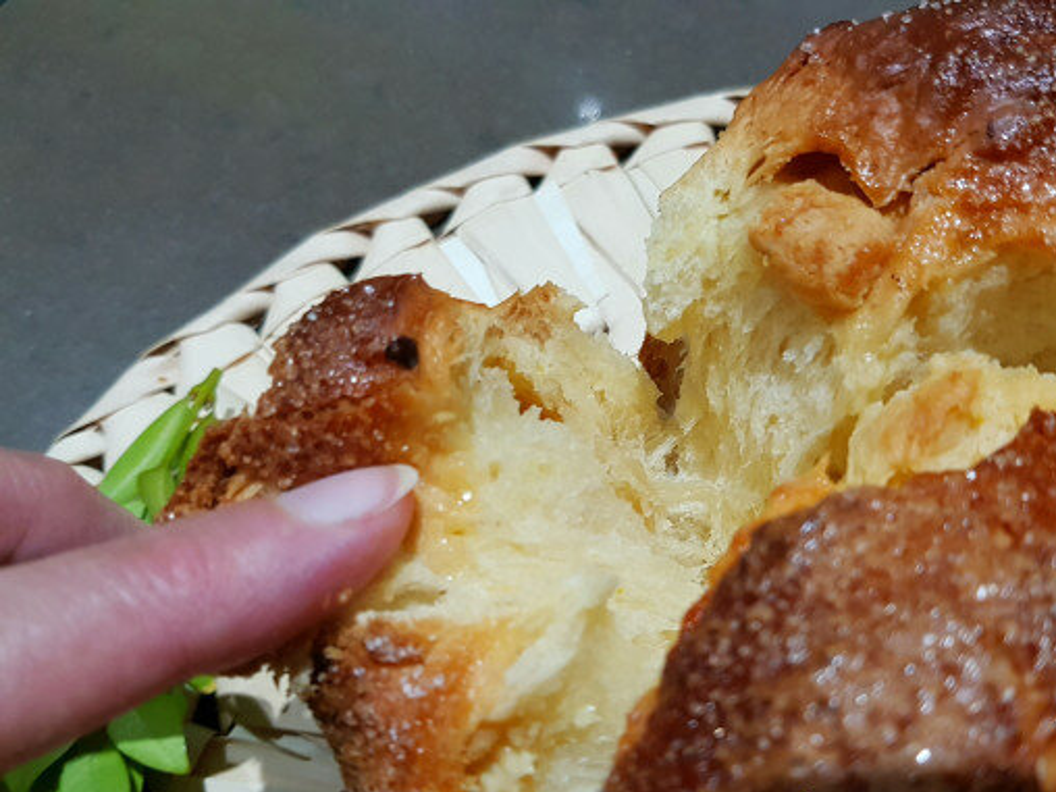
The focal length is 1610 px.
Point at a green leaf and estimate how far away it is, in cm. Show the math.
Position in the image: (161, 447)
Endpoints: (115, 502), (221, 373)
Apparent span = √((221 − 115)² + (502 − 373)²) = 167 px
Real span ≈ 2.2 cm
Distance = focal length × real span / apparent span = 1610 × 2.2 / 167 = 21.2 cm
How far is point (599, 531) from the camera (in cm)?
17.4
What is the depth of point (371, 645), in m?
0.157
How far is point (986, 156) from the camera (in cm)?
16.4
